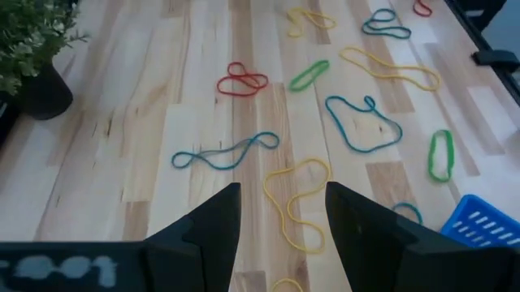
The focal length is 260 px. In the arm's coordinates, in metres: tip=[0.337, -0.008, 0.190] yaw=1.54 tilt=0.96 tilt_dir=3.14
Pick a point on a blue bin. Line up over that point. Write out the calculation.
Blue bin: at (479, 226)
Going straight down, the gripper lands at: (279, 275)
Gap right in the picture ≈ 0.194 m
Gap up in the picture ≈ 0.036 m
Picture right, in the arm's axes = (cos(yaw), sin(yaw)) = (cos(1.54), sin(1.54)) = (0.031, 1.000)
Picture up, in the arm's axes = (-sin(yaw), cos(yaw)) = (-1.000, 0.031)
Move = gap right · picture right + gap up · picture up = 0.194 · (0.031, 1.000) + 0.036 · (-1.000, 0.031) = (-0.030, 0.195) m
New position = tip + move = (0.337, -0.008) + (-0.030, 0.195) = (0.307, 0.187) m
Length of the move = √((-0.030)² + 0.195²) = 0.197 m
Lined up before moving (within 0.02 m)? 0.197 ≥ 0.02, so no
